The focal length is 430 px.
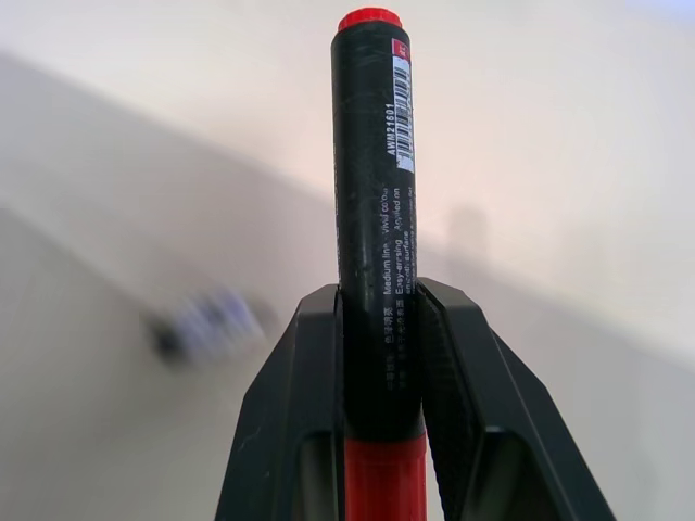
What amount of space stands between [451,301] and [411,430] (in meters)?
0.03

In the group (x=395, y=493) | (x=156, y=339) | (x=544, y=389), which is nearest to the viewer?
(x=544, y=389)

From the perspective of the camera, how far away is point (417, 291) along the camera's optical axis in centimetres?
8.8

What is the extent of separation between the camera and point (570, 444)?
5.9cm

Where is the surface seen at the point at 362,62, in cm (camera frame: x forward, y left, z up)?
(8.9, -0.4, 4.1)

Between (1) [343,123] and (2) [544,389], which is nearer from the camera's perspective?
(2) [544,389]

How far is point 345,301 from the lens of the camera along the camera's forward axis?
8.8 cm

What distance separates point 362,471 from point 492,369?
3.9 cm

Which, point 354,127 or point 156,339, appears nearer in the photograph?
point 354,127

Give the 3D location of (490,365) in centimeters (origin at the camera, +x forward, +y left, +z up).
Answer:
(6.4, -2.2, -1.6)

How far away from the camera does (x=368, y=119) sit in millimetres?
88

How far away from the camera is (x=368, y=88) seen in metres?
0.09

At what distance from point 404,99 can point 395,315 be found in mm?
45

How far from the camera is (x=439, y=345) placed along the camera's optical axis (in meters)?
0.07

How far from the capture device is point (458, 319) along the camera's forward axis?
0.239ft

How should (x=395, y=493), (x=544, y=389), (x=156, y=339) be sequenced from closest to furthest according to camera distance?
(x=544, y=389) → (x=395, y=493) → (x=156, y=339)

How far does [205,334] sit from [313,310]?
0.14 metres

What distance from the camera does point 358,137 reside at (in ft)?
0.29

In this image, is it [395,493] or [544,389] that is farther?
[395,493]

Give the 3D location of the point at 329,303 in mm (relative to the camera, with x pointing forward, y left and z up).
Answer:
(83, 2, -8)

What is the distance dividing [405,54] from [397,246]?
0.138ft

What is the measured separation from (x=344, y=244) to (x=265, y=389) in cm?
3.6

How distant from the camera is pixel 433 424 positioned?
7.7 cm
